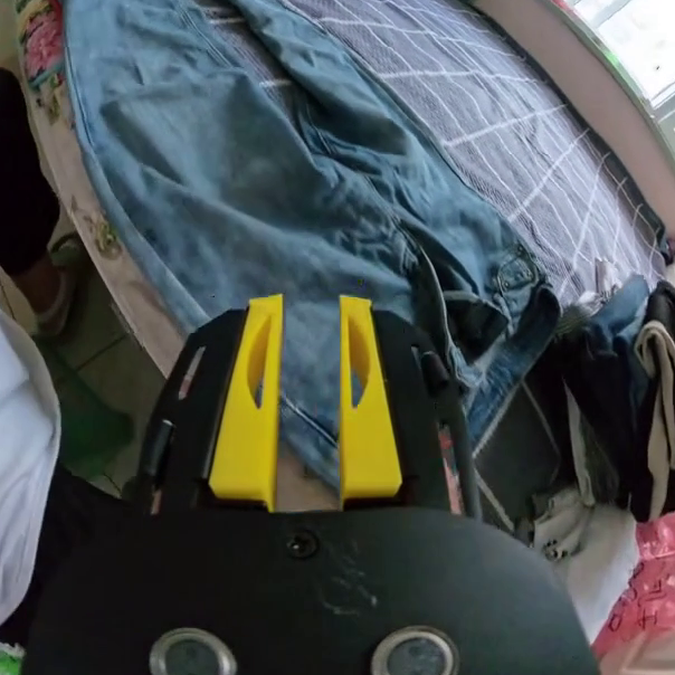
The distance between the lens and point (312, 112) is 14.1 inches.
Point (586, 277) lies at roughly 24.2 inches from the camera.
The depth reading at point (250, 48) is 13.2 inches.
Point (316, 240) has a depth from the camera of 11.3 inches.
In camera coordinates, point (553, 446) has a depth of 17.4 inches.
